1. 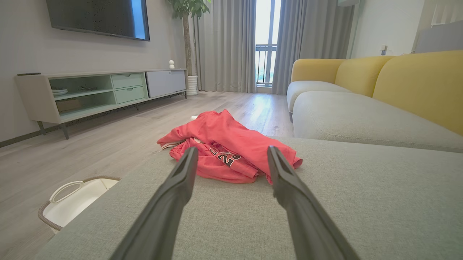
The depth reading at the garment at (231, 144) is 30.8 cm.
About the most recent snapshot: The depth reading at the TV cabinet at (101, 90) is 165.2 cm.
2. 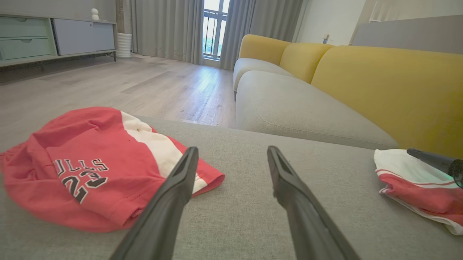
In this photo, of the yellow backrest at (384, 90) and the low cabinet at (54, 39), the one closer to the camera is the yellow backrest.
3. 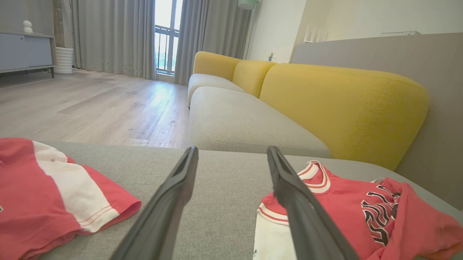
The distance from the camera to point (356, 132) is 68.8 cm.
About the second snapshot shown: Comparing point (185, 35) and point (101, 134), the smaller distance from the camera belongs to point (101, 134).
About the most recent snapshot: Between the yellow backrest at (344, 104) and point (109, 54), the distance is 370.8 cm.
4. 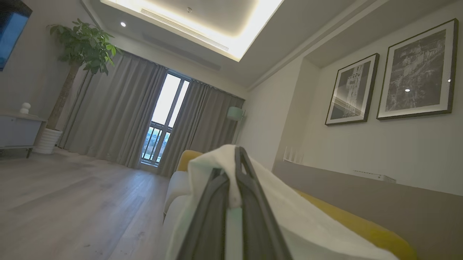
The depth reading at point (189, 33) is 282.1 cm.
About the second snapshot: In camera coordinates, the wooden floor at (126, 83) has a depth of 169.1 cm.
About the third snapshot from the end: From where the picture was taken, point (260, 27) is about 312.9 cm away.
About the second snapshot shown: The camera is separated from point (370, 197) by 24.7 cm.
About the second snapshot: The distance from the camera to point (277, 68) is 199.5 cm.
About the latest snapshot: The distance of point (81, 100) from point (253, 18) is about 314.3 cm.
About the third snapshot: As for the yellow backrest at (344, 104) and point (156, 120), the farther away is point (156, 120).
